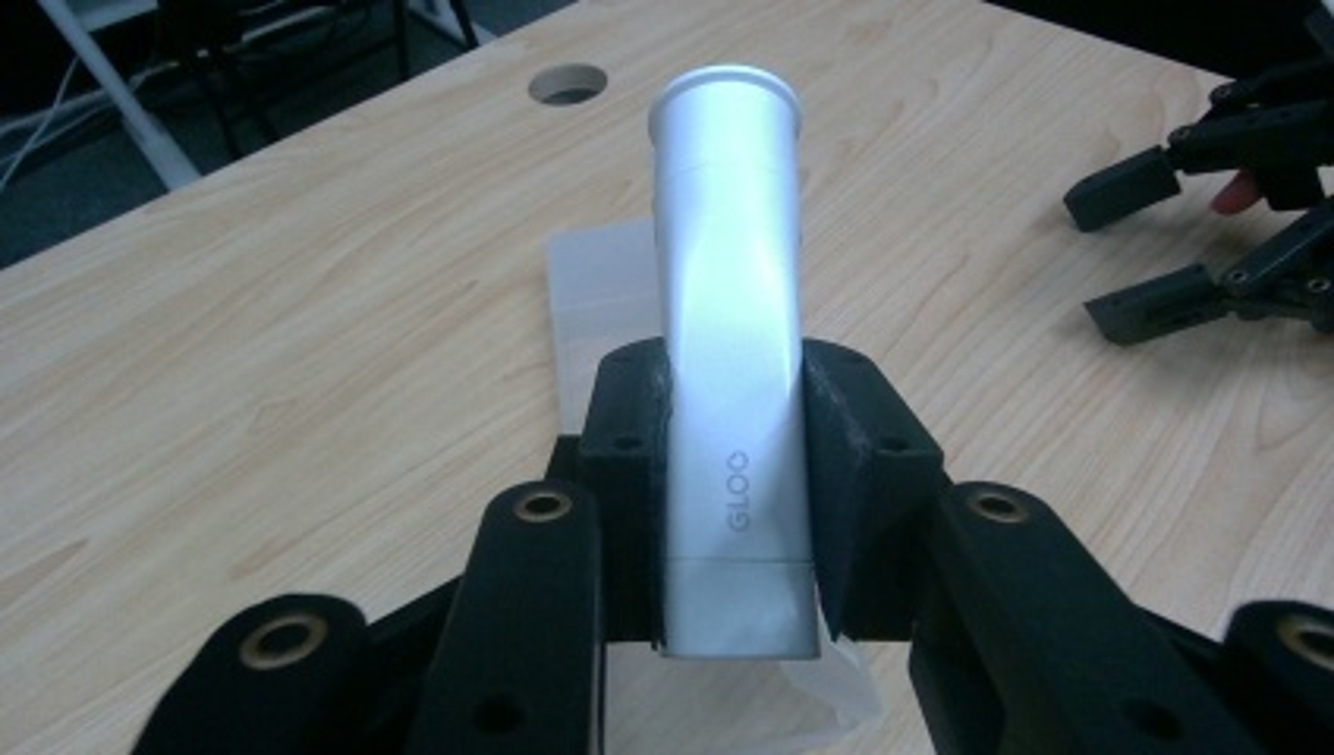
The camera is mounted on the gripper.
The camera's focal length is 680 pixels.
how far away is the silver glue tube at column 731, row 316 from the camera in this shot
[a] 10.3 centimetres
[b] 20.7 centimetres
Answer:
[a]
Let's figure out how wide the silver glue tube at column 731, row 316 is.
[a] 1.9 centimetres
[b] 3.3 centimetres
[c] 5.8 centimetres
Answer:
[a]
